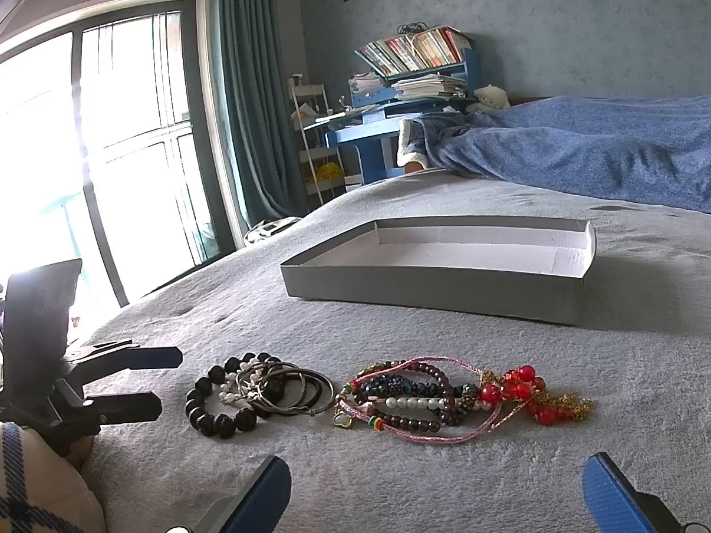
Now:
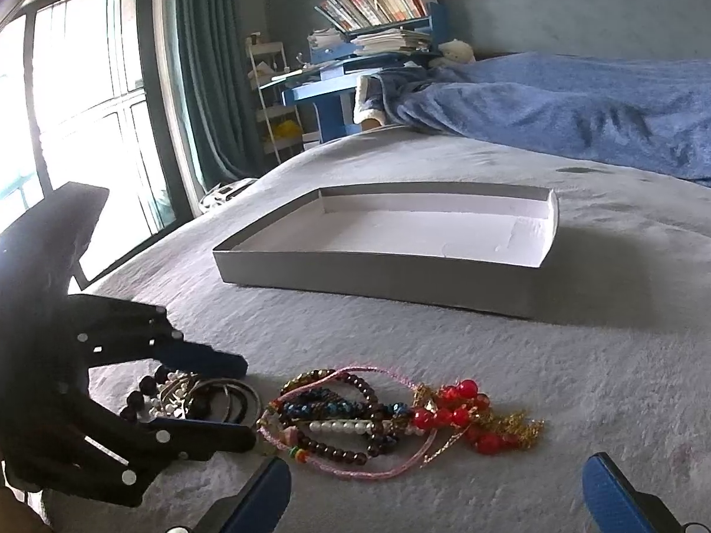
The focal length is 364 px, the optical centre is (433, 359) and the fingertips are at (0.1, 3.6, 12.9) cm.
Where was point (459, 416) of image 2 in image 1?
[522, 390]
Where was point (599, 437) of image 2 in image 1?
[640, 412]
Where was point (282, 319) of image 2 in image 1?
[350, 325]
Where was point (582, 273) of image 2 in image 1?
[617, 292]
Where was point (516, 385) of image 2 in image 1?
[566, 375]
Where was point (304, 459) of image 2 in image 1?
[382, 426]
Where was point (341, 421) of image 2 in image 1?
[415, 398]
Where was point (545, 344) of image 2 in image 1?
[588, 345]
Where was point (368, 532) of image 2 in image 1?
[442, 484]
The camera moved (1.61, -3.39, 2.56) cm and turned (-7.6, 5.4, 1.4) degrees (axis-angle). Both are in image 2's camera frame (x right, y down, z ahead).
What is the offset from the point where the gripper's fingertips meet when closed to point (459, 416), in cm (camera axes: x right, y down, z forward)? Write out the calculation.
Same point in image 1: (522, 390)
Lens distortion: small
With the camera's turn undone = (522, 390) rotated by (7.6, -5.4, -1.4) degrees = (486, 340)
Shift in y = 340 - 416 = -76 px
Pixels from centre = 340 - 359 = -19 px
Depth = (focal length * move down - pixels from centre * move ahead) / shift = (364 * (-3.39) - (-19) * 2.56) / (-76) = (-1233.96 - (-48.64)) / (-76) = -1185.32 / (-76) = 15.6 cm
Right of the camera = (x - centre x) * depth / focal length = (459 - 433) * 15.6 / 364 = 1.1 cm
Down from the camera = (y - centre y) * depth / focal length = (416 - 359) * 15.6 / 364 = 2.4 cm
From the fingertips = (right, down, depth) - fingertips = (1.1, 2.4, 15.6) - (0.1, 3.6, 12.9) = (1.0, -1.2, 2.7) cm
Between the fingers? no
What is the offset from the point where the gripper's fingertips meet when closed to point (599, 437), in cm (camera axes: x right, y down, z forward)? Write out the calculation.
Same point in image 1: (640, 412)
Lens distortion: large, but it mostly cancels out here
With the camera's turn undone = (640, 412) rotated by (7.6, -5.4, -1.4) degrees = (596, 358)
Shift in y = 358 - 437 = -79 px
Pixels from centre = 358 - 359 = -1 px
Depth = (focal length * move down - pixels from centre * move ahead) / shift = (364 * (-3.39) - (-1) * 2.56) / (-79) = (-1233.96 - (-2.56)) / (-79) = -1231.4 / (-79) = 15.6 cm
Right of the camera ~ 7.8 cm
Down from the camera ~ 3.7 cm
From the fingertips = (right, down, depth) - fingertips = (7.8, 3.7, 15.6) - (0.1, 3.6, 12.9) = (7.7, 0.1, 2.7) cm
Between the fingers? no
